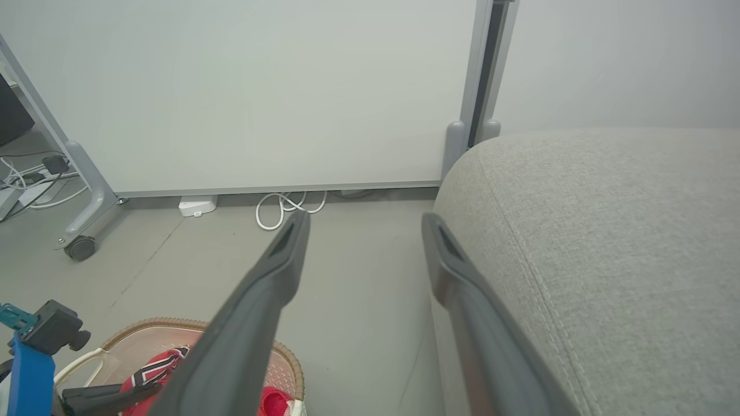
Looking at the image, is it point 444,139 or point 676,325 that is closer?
point 676,325

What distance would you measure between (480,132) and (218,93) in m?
0.584

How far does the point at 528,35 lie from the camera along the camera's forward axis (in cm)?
51.8

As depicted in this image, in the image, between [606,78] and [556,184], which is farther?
[606,78]

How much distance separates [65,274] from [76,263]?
3.7cm

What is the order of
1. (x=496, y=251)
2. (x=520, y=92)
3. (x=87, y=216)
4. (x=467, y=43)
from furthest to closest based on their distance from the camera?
(x=87, y=216), (x=520, y=92), (x=467, y=43), (x=496, y=251)

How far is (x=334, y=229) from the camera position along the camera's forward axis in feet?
2.376

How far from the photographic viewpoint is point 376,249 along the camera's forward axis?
0.665m

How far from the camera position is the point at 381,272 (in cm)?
61.7

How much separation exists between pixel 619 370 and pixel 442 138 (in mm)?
579

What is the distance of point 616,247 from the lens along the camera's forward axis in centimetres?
18.6

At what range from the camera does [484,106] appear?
2.001ft

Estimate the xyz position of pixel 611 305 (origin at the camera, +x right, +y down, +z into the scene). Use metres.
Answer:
(0.144, 0.059, 0.160)

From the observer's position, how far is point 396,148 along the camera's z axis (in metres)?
0.678

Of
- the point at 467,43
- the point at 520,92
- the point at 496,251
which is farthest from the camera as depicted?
the point at 520,92

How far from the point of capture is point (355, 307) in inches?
21.80

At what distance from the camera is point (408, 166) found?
710 millimetres

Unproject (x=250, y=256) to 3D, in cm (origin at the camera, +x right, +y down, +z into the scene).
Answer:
(-27.7, 12.1, 66.7)

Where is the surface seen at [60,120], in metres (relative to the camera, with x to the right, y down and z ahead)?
(-0.733, -0.203, 0.635)

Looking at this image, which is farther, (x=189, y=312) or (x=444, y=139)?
(x=444, y=139)

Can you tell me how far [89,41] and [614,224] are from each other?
873mm

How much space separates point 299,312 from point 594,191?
507 mm

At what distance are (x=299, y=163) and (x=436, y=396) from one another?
562 mm
